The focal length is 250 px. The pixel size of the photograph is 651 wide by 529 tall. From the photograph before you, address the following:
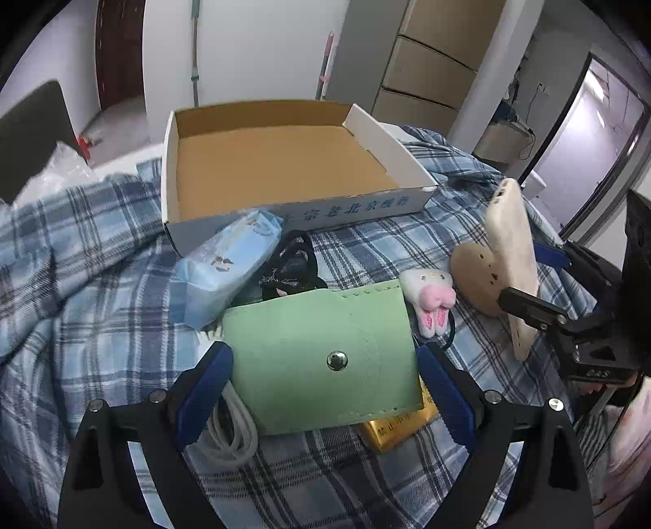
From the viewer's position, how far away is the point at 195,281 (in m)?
0.101

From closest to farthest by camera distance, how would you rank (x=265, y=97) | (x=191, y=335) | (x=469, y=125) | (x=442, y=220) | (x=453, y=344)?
(x=191, y=335) < (x=453, y=344) < (x=442, y=220) < (x=265, y=97) < (x=469, y=125)

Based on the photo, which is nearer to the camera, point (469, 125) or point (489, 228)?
point (489, 228)

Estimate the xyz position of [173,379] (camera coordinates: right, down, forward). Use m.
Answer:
(-0.087, 0.060, 0.115)

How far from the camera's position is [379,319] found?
11.8 centimetres

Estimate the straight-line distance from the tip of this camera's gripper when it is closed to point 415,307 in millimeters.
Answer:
72

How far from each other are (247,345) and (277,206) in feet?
0.287

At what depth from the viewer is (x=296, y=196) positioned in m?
0.214

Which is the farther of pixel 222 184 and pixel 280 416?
pixel 222 184

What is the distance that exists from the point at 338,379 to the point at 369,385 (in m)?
0.015

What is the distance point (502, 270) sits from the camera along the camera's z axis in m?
0.130

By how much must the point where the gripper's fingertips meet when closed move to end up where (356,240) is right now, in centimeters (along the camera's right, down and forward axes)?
(2.6, -6.4, 7.7)

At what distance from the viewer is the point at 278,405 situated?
10.8cm

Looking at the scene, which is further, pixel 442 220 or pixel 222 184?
pixel 442 220

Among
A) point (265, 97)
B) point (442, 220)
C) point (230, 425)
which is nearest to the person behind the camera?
point (230, 425)

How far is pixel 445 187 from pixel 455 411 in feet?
0.987

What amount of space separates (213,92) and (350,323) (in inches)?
50.11

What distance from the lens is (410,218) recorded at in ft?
0.789

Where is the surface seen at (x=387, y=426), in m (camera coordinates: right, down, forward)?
(0.032, 0.077, 0.108)

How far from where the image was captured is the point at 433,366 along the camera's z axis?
91 mm

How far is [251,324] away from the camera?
0.119 m

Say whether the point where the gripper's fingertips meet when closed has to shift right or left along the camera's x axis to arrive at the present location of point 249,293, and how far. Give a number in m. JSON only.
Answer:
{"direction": "left", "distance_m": 0.043}

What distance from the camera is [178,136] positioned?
0.704 feet

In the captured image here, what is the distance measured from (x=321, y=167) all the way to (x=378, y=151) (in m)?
0.086

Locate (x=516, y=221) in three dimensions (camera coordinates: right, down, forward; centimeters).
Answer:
(13.1, -3.7, 13.1)

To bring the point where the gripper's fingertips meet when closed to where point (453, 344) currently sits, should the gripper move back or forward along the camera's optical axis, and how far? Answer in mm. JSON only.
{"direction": "forward", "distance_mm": 38}

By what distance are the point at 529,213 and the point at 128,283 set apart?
0.452 meters
